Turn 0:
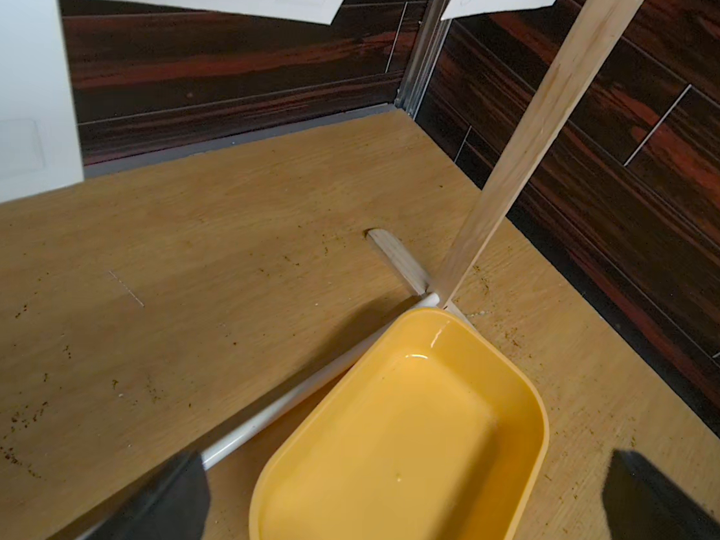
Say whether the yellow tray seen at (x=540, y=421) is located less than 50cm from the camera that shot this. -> Yep.
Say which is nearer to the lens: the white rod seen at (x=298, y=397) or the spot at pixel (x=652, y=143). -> white rod seen at (x=298, y=397)
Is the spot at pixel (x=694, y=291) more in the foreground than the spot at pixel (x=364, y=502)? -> Nope.
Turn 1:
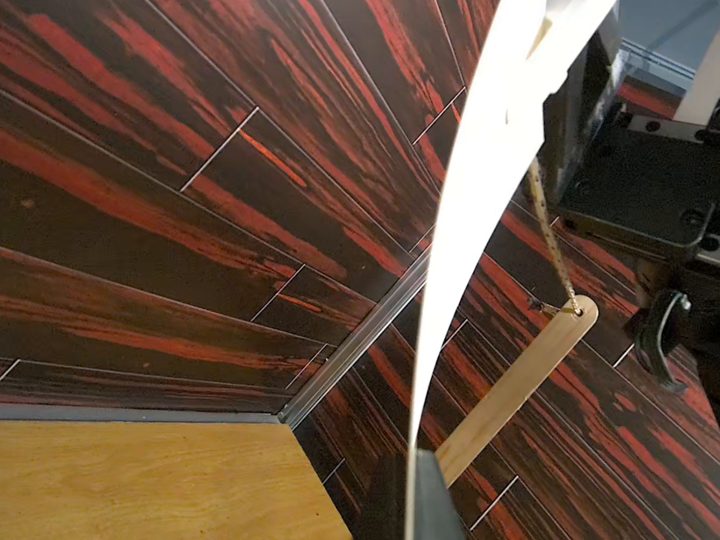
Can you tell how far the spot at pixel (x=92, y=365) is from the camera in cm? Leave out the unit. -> 52.9
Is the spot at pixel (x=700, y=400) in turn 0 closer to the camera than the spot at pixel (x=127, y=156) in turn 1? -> Nope.
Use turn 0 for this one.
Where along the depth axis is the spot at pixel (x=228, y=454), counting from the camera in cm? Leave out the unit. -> 36.7
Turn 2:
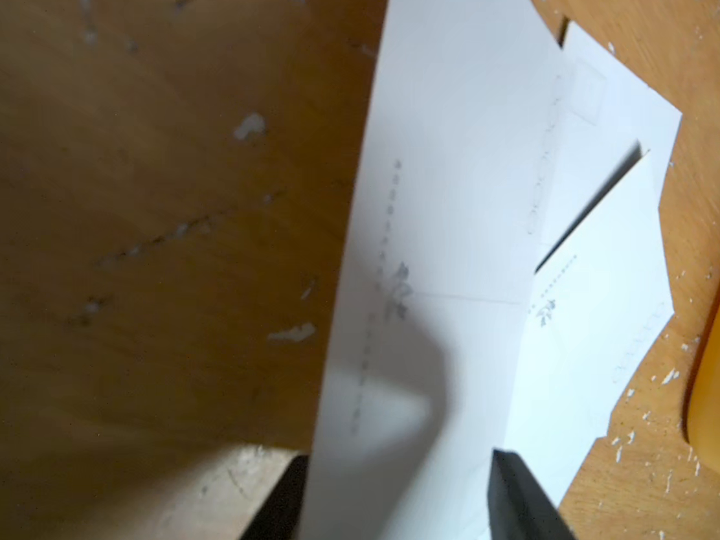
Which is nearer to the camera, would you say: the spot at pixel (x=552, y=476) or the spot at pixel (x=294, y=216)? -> spot at pixel (x=294, y=216)
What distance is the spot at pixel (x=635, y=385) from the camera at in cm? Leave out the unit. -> 20.8
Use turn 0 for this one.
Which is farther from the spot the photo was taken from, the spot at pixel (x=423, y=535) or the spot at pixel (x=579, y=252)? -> spot at pixel (x=579, y=252)
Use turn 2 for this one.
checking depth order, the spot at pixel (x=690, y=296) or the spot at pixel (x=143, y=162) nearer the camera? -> spot at pixel (x=143, y=162)
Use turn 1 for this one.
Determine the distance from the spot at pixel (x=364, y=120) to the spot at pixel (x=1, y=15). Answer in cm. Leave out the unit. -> 32.9
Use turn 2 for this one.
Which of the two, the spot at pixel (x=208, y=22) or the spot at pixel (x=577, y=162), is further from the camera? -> spot at pixel (x=577, y=162)
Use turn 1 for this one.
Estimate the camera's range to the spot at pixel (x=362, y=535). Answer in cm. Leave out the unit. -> 7.4
